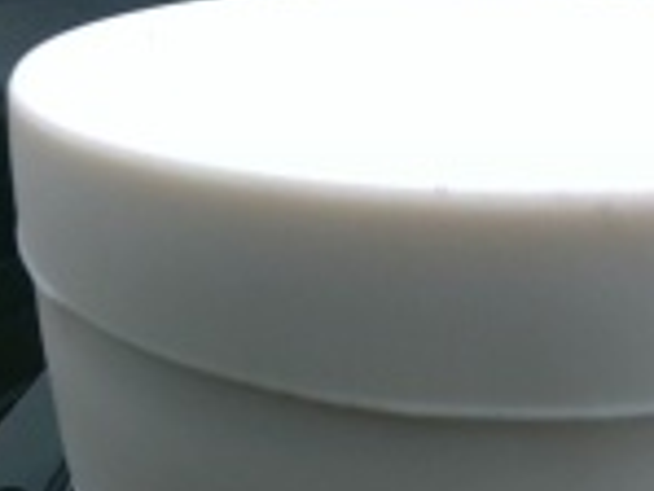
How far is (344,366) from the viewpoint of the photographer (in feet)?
0.16

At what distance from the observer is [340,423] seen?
5.1 cm

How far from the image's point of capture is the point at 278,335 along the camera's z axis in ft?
0.16

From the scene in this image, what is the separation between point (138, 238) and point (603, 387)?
26mm

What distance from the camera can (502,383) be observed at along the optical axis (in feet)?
0.16

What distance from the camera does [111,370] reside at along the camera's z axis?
57 mm

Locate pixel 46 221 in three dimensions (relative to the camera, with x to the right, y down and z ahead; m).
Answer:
(-0.017, -0.001, 0.057)

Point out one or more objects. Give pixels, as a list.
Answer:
- white-capped clear glass jar [493, 401]

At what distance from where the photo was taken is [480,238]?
0.151ft

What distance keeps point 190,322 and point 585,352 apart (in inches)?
0.82

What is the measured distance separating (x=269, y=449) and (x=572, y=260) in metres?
0.02

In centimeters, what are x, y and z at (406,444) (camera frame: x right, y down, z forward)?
(0.4, 1.1, 5.0)

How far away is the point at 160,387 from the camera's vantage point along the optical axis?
5.5cm

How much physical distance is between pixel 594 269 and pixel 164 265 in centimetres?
2.2

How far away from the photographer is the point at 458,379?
0.159 feet
